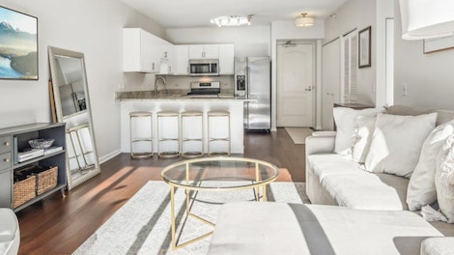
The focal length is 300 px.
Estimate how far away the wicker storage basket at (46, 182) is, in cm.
283.6
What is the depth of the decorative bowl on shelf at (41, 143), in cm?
285.4
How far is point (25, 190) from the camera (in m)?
2.551
